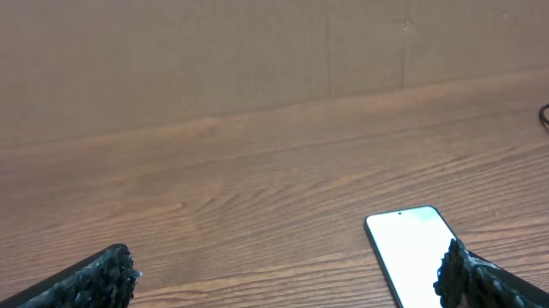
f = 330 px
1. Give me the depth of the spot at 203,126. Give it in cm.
59.4 centimetres
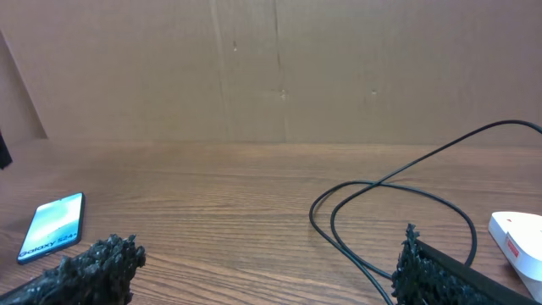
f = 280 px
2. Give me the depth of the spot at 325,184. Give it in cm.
47.8 centimetres
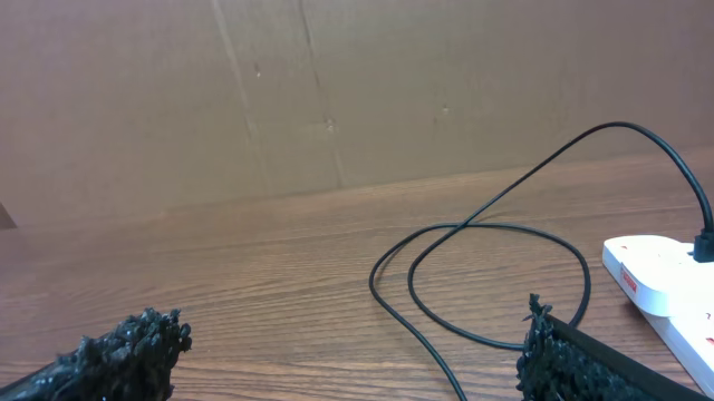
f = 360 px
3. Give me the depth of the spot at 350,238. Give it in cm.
49.9 centimetres
